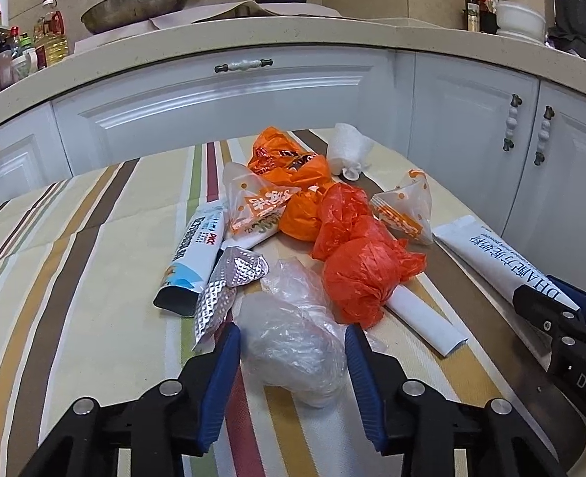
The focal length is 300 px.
- depth at the point at 355,255: 14.6 cm
- the point at 142,309 or the point at 219,222 farther away: the point at 219,222
- measured depth of the point at 65,279: 20.4 cm
